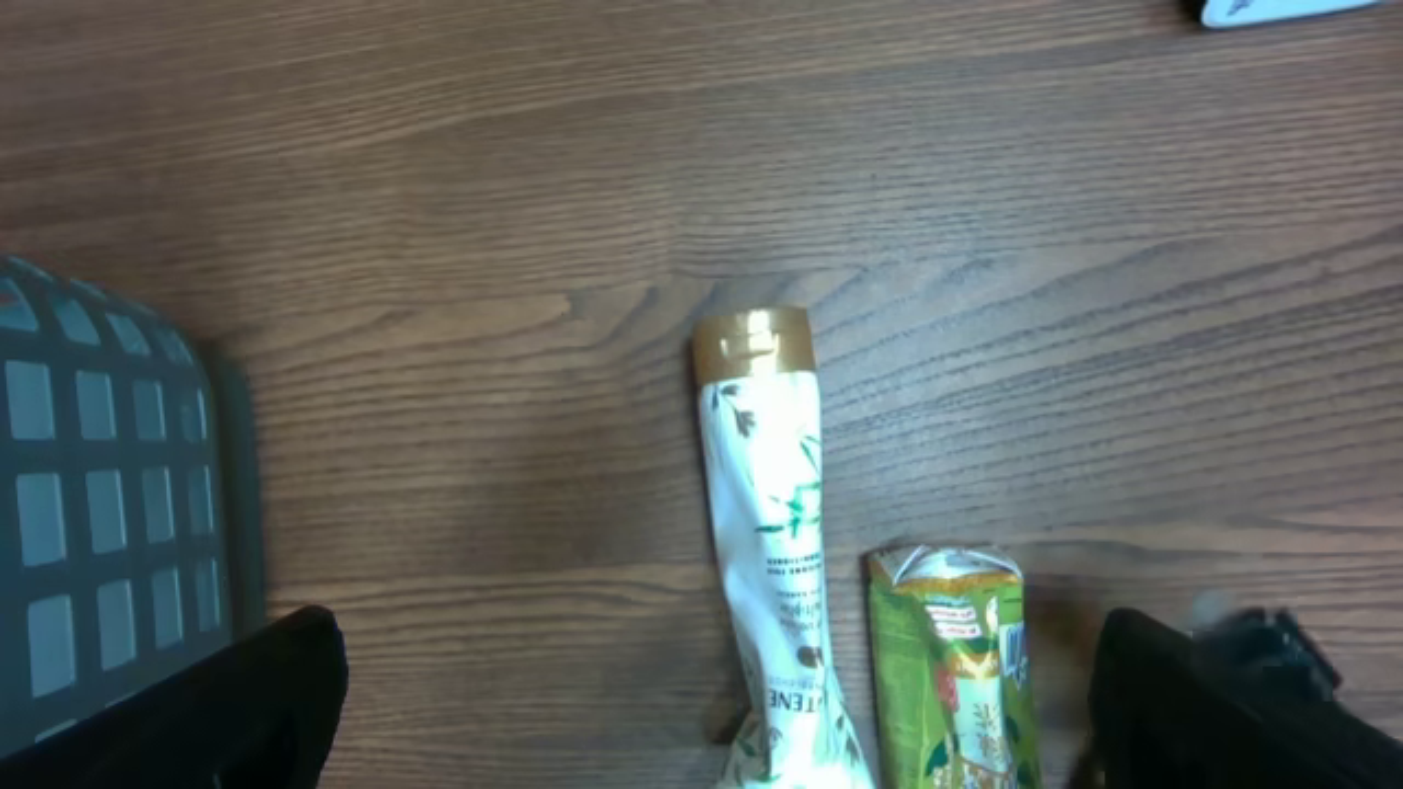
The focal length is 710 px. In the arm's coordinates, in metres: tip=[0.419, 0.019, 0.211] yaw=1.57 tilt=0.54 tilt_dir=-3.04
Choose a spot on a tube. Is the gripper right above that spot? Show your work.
Tube: pixel (772, 546)
Going straight down, the gripper lands at: (731, 525)
Offset right in the image: about 0.015 m
Offset up in the image: about -0.006 m
Image right, in the arm's axes = (cos(yaw), sin(yaw)) = (cos(1.57), sin(1.57)) = (0.001, 1.000)
Image up, in the arm's axes = (-sin(yaw), cos(yaw)) = (-1.000, 0.001)
Move = offset right * image right + offset up * image up = 0.015 * (0.001, 1.000) + (-0.006) * (-1.000, 0.001) = (0.006, 0.015) m
New position = tip + move = (0.419, 0.019) + (0.006, 0.015) = (0.425, 0.034) m
Length of the move = sqrt(0.006^2 + 0.015^2) = 0.016 m
Lined up (within 0.02 m)? 0.016 < 0.02, so yes
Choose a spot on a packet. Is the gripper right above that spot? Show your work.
Packet: pixel (945, 671)
Going straight down, the gripper lands at: (731, 525)
Offset right in the image: about 0.080 m
Offset up in the image: about -0.053 m
Image right, in the arm's axes = (cos(yaw), sin(yaw)) = (cos(1.57), sin(1.57)) = (0.001, 1.000)
Image up, in the arm's axes = (-sin(yaw), cos(yaw)) = (-1.000, 0.001)
Move = offset right * image right + offset up * image up = 0.080 * (0.001, 1.000) + (-0.053) * (-1.000, 0.001) = (0.053, 0.080) m
New position = tip + move = (0.419, 0.019) + (0.053, 0.080) = (0.472, 0.099) m
Length of the move = sqrt(0.053^2 + 0.080^2) = 0.096 m
Lined up (within 0.02 m)? 0.096 >= 0.02, so no
